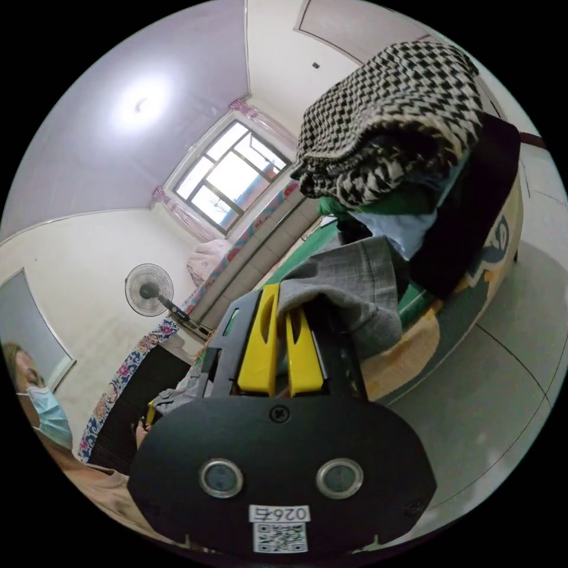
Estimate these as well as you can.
Query: In this image, is the spot at (233, 257) over 2.4 ft away from the camera? Answer yes or no.
Result: yes
Query: What's the camera's distance to the spot at (144, 310), in feet? Round it.
Result: 4 ft
Query: please estimate depth for the spot at (141, 291)
In feet, please. Round it.
Result: 4 ft
Query: How far does the camera sit from the spot at (233, 144), in feet? Round it.
Result: 9 ft
Query: How far does the spot at (252, 197) lie from the point of view of this shot, in feet? Round it.
Result: 11 ft
Query: depth of the spot at (218, 212)
In feet, please. Round it.
Result: 11 ft
Query: How far do you reckon the spot at (233, 144) is from the spot at (141, 291), in feet? Round it.
Result: 12 ft
